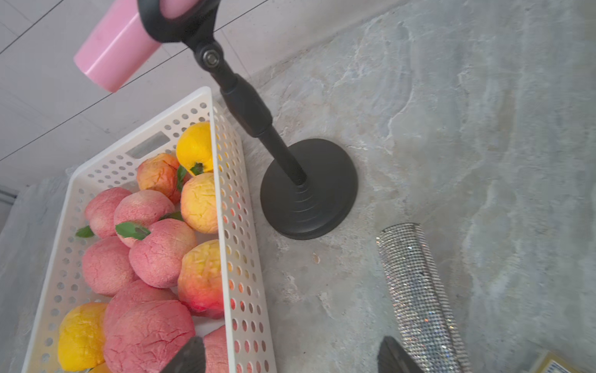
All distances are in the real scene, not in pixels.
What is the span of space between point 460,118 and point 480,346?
0.19 metres

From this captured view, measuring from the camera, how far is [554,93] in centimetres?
24.4

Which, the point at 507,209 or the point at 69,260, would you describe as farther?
the point at 69,260

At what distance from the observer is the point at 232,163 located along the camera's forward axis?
0.30 meters

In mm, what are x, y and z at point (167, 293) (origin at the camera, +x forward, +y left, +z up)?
(272, 141, -108)

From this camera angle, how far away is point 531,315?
0.19 metres

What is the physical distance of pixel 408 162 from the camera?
27.1cm

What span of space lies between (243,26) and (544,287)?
0.44m

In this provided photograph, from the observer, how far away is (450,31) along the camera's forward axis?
316mm

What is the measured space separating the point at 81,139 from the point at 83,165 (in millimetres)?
241

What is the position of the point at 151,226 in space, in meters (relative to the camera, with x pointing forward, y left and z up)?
(0.279, 0.161, -0.041)

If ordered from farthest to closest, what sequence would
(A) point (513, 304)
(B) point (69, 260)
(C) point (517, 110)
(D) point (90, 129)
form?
(D) point (90, 129) > (B) point (69, 260) > (C) point (517, 110) > (A) point (513, 304)

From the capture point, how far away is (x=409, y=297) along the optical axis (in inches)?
7.49

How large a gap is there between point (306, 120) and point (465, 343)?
10.70 inches

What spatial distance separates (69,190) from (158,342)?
0.29m

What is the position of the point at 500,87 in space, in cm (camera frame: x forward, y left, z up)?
(26.5, -19.9, 8.9)

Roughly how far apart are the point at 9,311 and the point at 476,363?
725 mm

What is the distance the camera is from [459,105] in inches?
10.81

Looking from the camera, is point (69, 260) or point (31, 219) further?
point (31, 219)

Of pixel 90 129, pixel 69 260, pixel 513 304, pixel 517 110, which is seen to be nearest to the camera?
pixel 513 304

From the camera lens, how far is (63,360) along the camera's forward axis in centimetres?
25.1

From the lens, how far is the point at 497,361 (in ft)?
0.60
